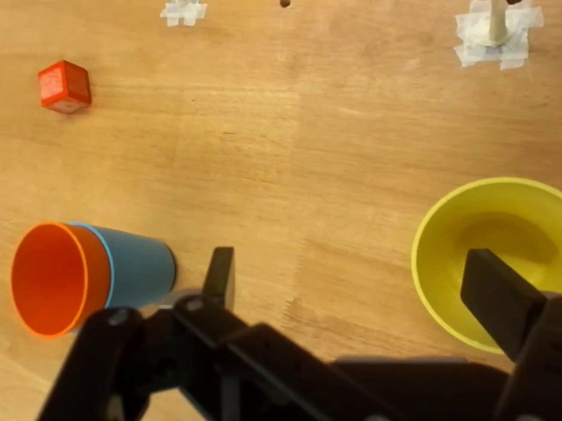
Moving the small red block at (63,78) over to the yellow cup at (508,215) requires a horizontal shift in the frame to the right.
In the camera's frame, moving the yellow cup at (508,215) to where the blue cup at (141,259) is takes 235mm to the left, 33mm down and 70mm forward.
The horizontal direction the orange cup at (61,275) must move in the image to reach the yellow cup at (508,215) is right.
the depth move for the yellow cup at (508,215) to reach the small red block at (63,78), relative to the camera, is farther
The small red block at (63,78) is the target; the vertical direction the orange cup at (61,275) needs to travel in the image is up.
